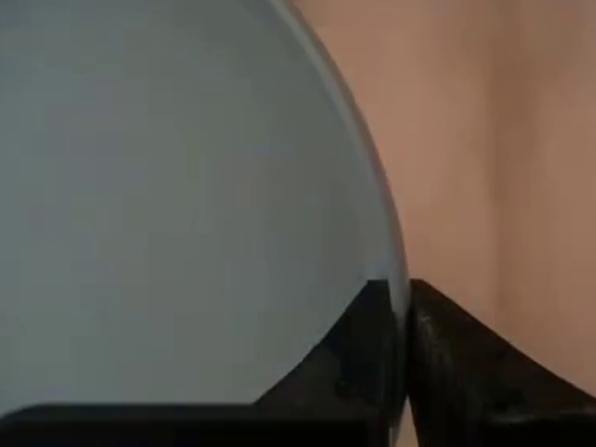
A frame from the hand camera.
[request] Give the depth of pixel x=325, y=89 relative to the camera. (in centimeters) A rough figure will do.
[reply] About 11 centimeters
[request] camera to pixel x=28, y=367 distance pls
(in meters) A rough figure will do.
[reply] About 0.16 meters
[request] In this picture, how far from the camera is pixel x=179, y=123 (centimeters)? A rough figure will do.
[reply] About 13 centimeters
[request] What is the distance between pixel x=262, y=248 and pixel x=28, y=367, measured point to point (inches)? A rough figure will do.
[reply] About 3 inches
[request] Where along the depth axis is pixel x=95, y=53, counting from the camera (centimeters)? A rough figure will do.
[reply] About 13 centimeters
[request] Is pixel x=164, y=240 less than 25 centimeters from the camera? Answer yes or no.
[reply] Yes
